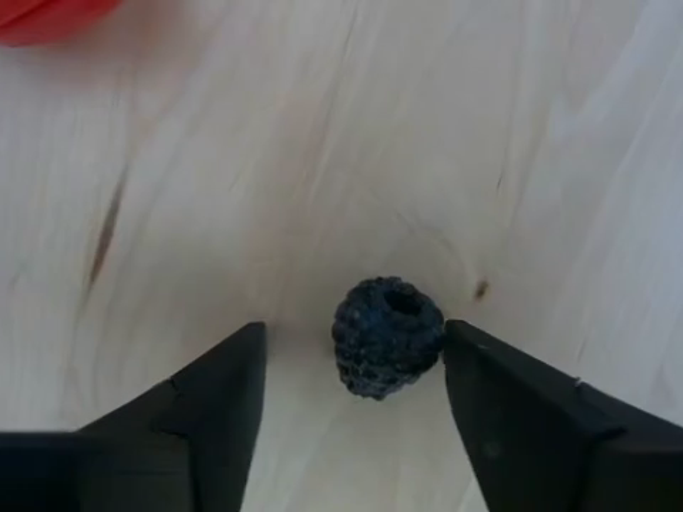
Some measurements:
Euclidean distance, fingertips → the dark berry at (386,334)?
About 1.5 cm.
